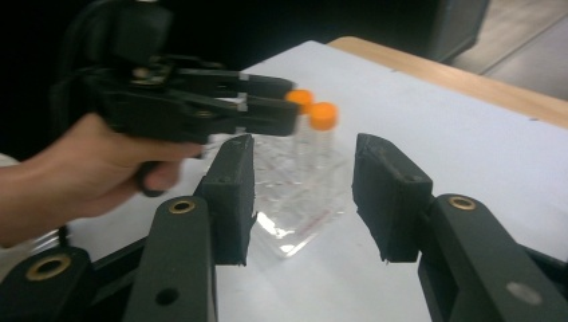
Can you tell whether the orange cap near (322,110) is broader than 1.7 inches? (yes/no) No
